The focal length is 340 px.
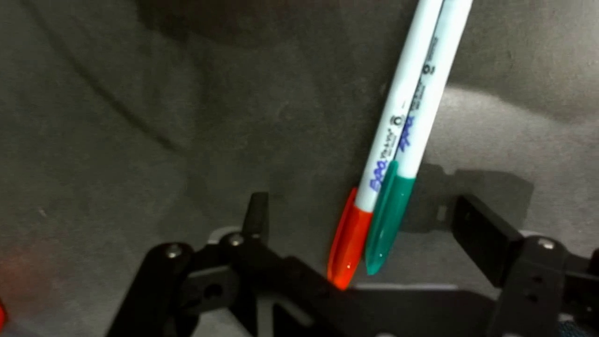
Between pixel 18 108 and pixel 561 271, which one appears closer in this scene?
pixel 561 271

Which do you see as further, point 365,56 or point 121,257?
point 121,257

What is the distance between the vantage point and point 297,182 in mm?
168

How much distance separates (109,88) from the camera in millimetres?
165

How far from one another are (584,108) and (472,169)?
4.7 centimetres

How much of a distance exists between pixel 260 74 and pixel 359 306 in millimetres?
110

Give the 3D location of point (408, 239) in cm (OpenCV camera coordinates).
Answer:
(5.4, 3.6, 17.1)

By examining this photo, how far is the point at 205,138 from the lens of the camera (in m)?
0.17

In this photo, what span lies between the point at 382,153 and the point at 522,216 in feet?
0.24

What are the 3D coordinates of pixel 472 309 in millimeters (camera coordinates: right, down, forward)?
(44, 36, 87)

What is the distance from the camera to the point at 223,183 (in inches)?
6.88

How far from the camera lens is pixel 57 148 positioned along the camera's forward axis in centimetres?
18.1

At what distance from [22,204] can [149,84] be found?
0.11m

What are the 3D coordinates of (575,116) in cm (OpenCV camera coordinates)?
(11.2, -2.1, 13.9)

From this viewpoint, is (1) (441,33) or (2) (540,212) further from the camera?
(2) (540,212)

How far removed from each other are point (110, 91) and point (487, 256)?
0.599 ft

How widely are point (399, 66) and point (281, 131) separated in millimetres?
59

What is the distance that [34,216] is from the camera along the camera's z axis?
20.1cm

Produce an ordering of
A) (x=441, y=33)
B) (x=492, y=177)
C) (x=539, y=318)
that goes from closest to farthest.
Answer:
(x=539, y=318) → (x=441, y=33) → (x=492, y=177)

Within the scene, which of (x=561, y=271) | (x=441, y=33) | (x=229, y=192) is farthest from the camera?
(x=229, y=192)

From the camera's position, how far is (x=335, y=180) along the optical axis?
0.17m

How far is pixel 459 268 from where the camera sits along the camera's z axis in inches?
6.79

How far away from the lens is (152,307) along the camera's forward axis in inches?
3.29
